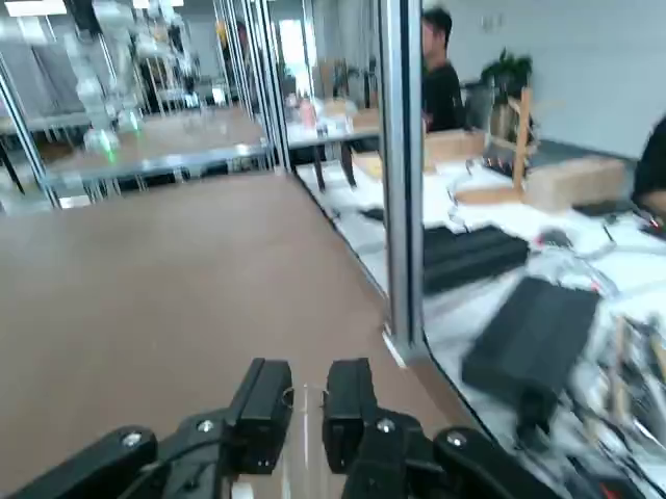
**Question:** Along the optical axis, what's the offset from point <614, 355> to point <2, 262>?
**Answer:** Approximately 508 mm.

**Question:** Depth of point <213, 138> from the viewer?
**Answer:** Approximately 2667 mm.

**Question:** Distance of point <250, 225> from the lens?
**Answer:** Approximately 1156 mm.

